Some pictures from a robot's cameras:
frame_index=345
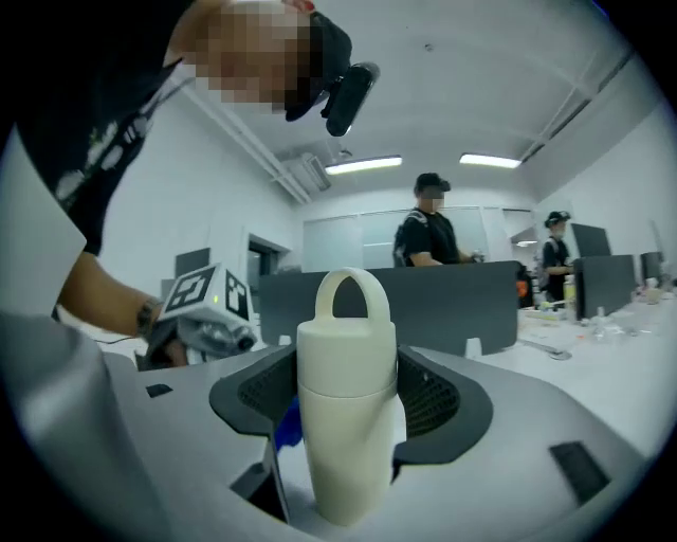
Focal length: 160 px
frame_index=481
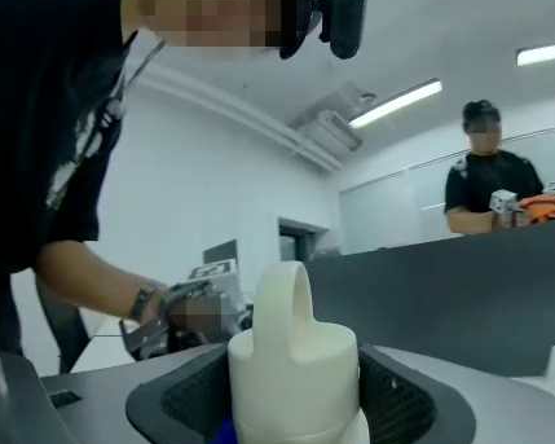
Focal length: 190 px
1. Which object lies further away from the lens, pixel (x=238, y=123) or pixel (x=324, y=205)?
pixel (x=324, y=205)
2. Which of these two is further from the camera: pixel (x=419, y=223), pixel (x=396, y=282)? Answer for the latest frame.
pixel (x=419, y=223)
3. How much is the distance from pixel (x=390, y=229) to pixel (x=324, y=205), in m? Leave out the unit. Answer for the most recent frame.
1.10
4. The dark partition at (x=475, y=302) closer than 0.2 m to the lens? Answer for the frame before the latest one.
No
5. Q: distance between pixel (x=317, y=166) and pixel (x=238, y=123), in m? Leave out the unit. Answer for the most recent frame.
1.43
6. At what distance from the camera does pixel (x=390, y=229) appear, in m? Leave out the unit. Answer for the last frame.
2.19
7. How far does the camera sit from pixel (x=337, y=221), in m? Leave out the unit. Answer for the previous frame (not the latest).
2.62
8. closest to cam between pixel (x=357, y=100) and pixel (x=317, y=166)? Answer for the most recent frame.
pixel (x=357, y=100)
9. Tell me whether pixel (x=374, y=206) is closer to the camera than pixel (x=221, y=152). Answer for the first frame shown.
No
